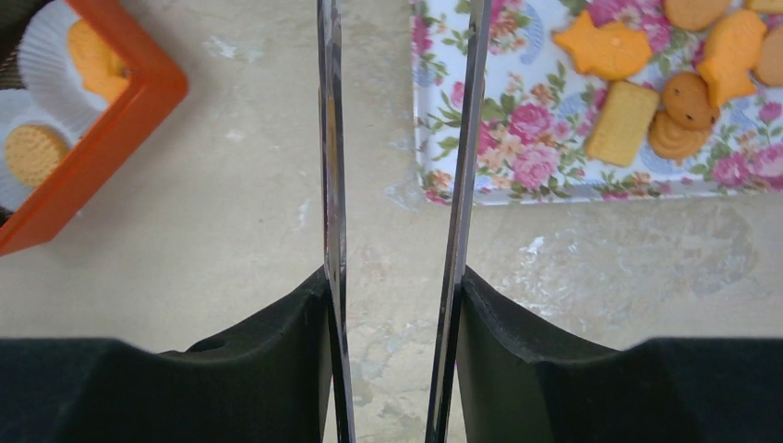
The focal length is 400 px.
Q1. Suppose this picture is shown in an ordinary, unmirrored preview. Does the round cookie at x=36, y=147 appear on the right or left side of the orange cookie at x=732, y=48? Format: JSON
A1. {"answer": "left"}

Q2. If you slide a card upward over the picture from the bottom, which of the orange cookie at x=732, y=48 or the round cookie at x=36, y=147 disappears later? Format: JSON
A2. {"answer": "the orange cookie"}

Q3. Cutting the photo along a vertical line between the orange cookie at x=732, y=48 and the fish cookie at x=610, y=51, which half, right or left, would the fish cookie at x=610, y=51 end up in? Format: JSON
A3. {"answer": "left"}

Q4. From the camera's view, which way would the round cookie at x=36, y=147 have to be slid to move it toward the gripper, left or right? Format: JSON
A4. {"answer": "right"}

